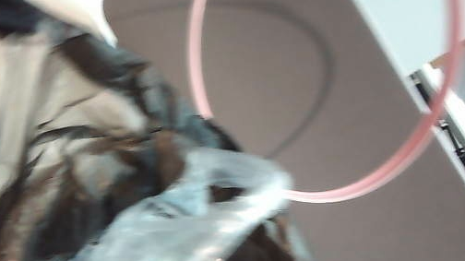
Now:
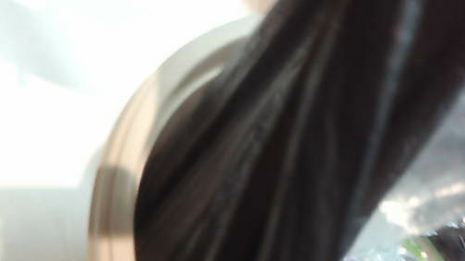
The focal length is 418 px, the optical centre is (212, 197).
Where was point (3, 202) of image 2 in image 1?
out of view
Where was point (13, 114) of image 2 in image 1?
out of view
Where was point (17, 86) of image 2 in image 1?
out of view
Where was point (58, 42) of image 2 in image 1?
out of view
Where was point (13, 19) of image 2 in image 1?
out of view
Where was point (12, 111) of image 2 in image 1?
out of view
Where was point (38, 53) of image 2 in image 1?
out of view
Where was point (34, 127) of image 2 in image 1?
out of view
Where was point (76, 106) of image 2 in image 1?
out of view
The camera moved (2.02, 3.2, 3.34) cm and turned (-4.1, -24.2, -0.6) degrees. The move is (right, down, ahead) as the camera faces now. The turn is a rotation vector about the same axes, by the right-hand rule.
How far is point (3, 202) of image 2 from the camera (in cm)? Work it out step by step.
Same point in image 1: out of view, so can't triangulate
Depth by eye ≈ 37.7 cm
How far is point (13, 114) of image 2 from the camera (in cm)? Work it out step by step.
Same point in image 1: out of view, so can't triangulate
Depth by eye ≈ 41.0 cm
